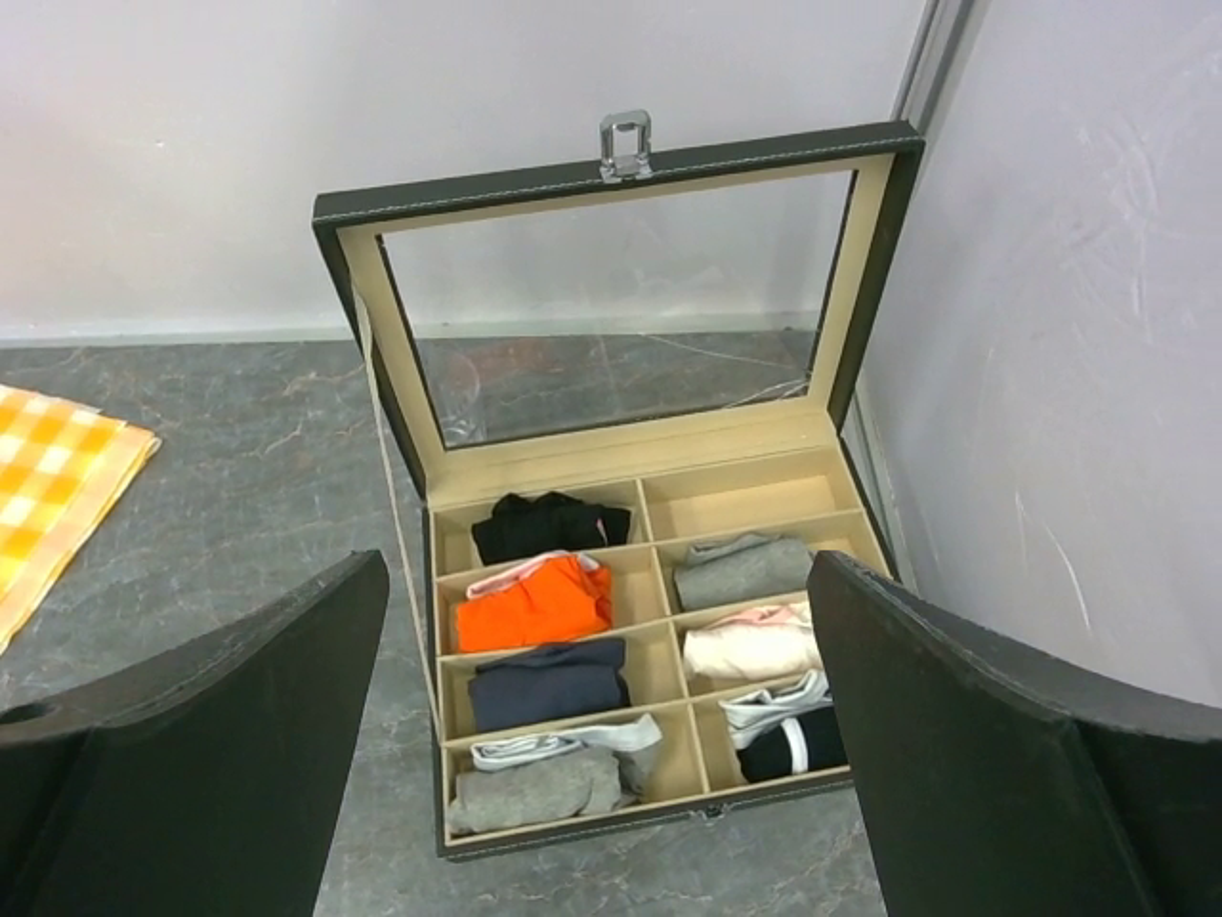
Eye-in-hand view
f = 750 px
**Question:** Is the grey cloth at column 569, row 784 too wide to fit in a gripper that opens to 0.7in?
**Answer:** Yes.

**Question:** The grey cloth at column 569, row 784 stays where it is. Does the wooden box at column 617, row 247 need to move up or down in the image to get there?
**Answer:** Down.

